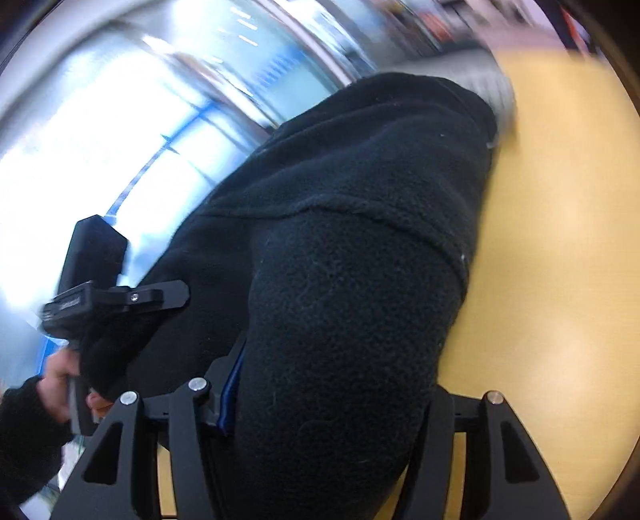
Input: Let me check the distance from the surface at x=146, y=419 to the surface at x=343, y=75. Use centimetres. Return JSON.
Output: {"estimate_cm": 218.4}
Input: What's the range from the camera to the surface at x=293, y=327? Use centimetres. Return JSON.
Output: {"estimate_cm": 7.4}
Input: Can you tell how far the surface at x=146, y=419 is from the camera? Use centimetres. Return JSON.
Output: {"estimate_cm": 6.5}
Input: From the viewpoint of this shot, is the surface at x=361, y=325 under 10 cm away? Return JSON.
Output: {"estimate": true}
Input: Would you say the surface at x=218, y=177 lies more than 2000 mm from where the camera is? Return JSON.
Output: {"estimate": false}
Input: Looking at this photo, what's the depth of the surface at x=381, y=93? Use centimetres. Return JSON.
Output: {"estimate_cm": 15.1}
